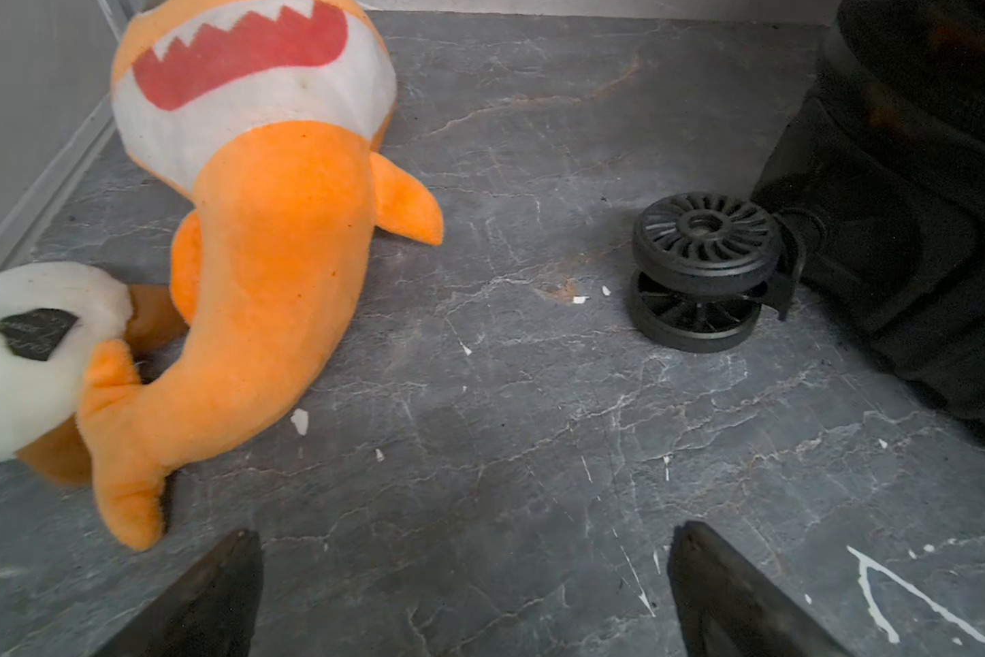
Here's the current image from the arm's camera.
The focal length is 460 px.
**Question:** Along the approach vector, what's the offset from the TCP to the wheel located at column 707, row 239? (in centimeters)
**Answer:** about 10.0 centimeters

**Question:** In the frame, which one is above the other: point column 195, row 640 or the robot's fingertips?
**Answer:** the robot's fingertips

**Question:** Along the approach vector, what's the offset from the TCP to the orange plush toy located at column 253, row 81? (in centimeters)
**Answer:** about 11.5 centimeters

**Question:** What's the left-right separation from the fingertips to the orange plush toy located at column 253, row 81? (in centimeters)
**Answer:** 7.5 centimeters left

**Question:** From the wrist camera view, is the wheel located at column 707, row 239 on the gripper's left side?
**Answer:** no

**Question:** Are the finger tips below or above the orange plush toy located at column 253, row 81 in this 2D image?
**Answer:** below

